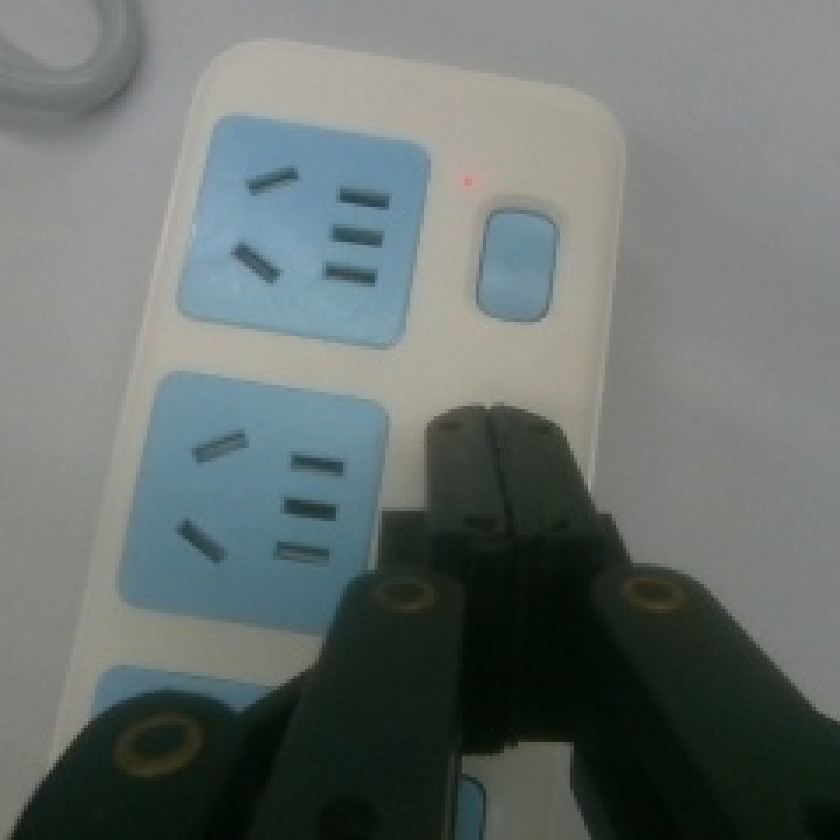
Need depth of the power strip at (386,274) from the camera. [millimeters]
=> 116 mm
Any idea how far the small blue switch at (516,288) is from the power strip at (386,274) in millimeters?
=> 20 mm
Tell me the width of the small blue switch at (516,288) in the real world. [millimeters]
=> 12 mm
length the small blue switch at (516,288) please
[millimeters]
=> 18 mm
